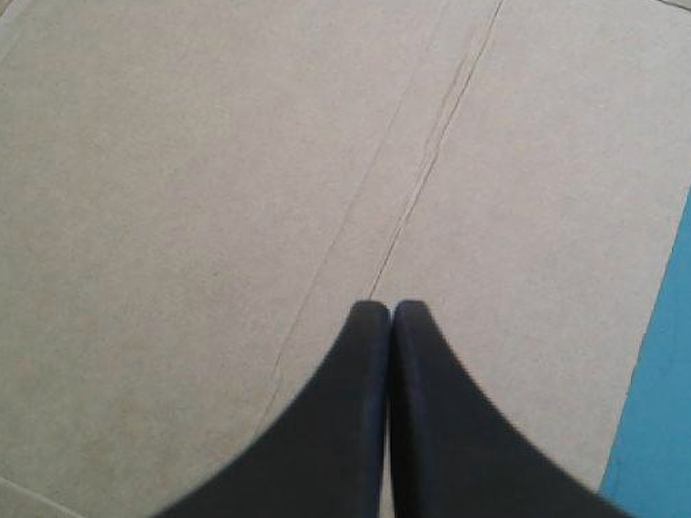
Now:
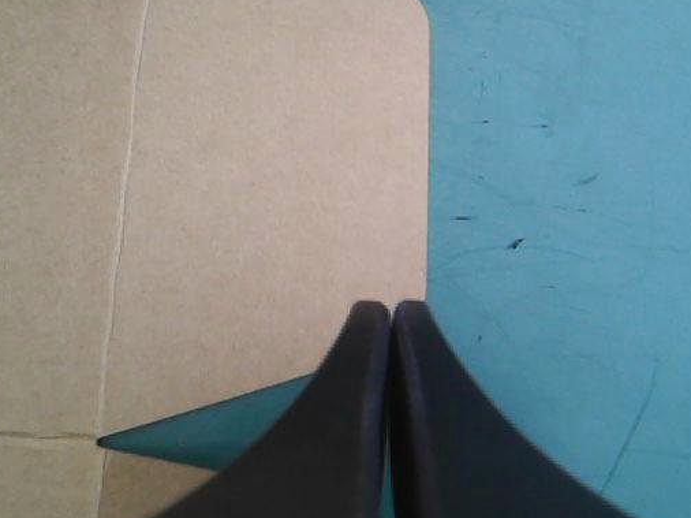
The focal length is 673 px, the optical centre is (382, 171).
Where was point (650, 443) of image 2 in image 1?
out of view
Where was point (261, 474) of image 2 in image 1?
on the gripper
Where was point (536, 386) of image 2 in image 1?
hidden
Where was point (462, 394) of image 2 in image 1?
on the gripper
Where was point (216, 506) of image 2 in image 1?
on the gripper
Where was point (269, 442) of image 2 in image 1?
on the gripper
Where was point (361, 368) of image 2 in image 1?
on the gripper
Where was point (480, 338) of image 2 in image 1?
hidden
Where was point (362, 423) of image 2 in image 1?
on the gripper
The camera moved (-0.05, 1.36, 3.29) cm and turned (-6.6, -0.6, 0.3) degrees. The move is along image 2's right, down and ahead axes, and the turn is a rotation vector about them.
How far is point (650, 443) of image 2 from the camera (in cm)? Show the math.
In image 1: out of view, so can't triangulate
Estimated depth ≈ 20.6 cm
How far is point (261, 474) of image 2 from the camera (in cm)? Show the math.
In image 1: it moves with the camera, so can't triangulate
Estimated depth ≈ 6.8 cm
